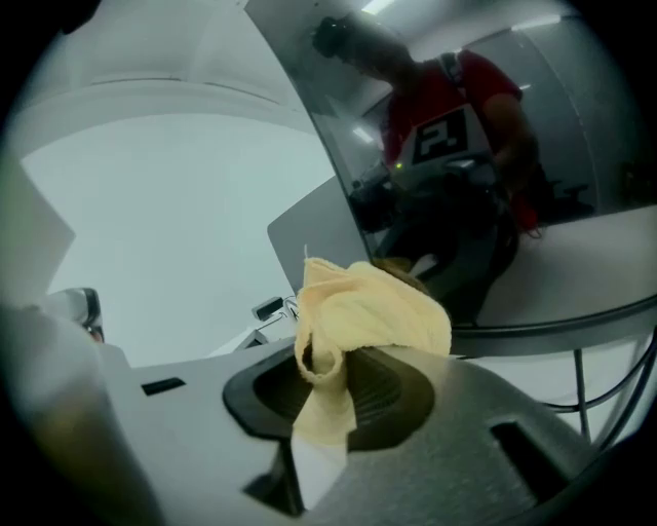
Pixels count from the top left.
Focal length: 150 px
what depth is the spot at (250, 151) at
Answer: The spot at (250, 151) sits about 49.8 inches away.
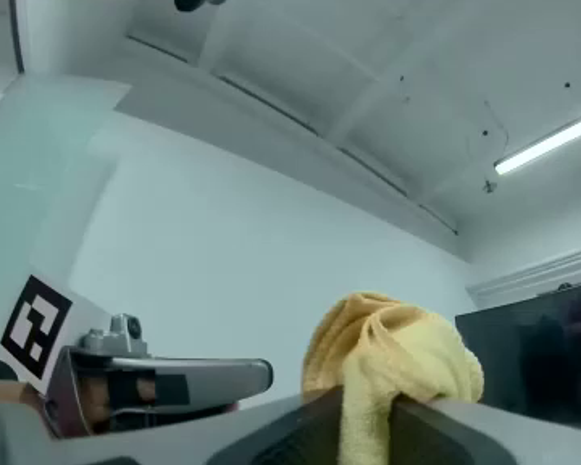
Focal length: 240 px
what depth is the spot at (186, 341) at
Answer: The spot at (186, 341) sits about 49.5 inches away.
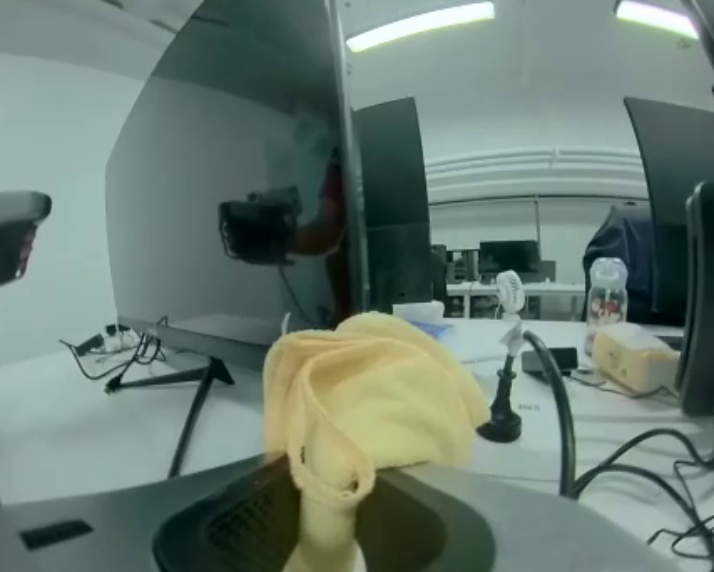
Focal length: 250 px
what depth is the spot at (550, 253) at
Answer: The spot at (550, 253) sits about 108.1 inches away.
